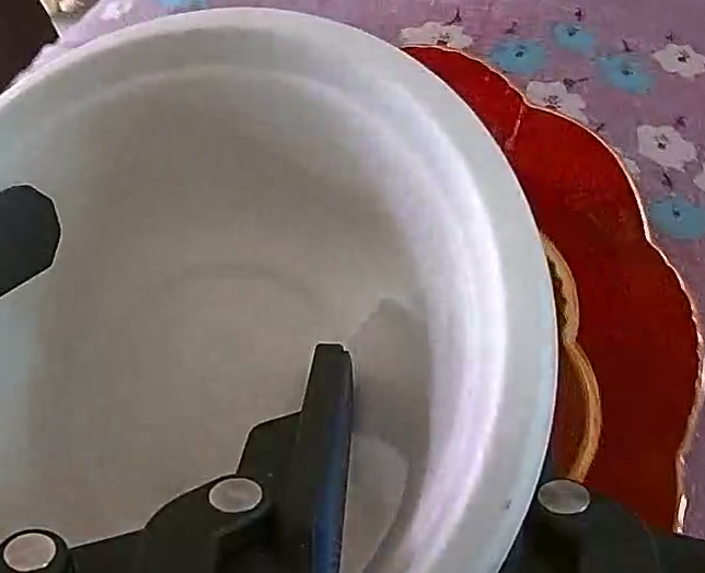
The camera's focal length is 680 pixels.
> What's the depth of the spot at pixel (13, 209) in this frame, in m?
0.124 metres.
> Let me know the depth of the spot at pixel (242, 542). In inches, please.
3.0 inches.
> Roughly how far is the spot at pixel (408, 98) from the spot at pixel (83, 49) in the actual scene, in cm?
7.3 centimetres.
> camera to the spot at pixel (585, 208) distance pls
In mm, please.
157 millimetres.
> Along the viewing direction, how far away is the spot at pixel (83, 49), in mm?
128 millimetres.
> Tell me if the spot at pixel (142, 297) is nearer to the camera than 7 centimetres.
No.
